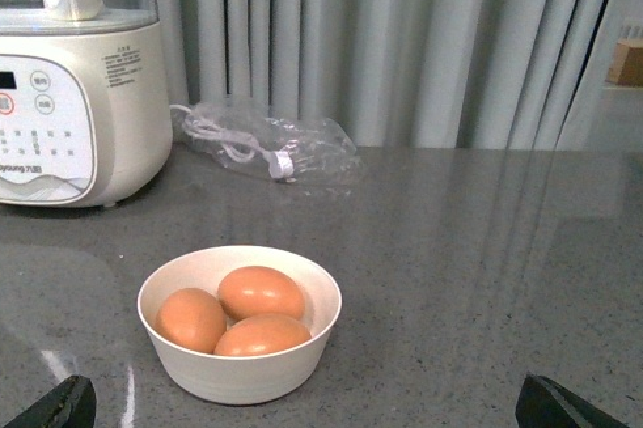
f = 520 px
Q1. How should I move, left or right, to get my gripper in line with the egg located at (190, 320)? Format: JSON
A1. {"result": "left"}

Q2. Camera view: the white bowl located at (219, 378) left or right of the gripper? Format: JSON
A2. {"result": "left"}

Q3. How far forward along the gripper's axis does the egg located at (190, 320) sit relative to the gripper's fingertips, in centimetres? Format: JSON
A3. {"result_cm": 16.4}

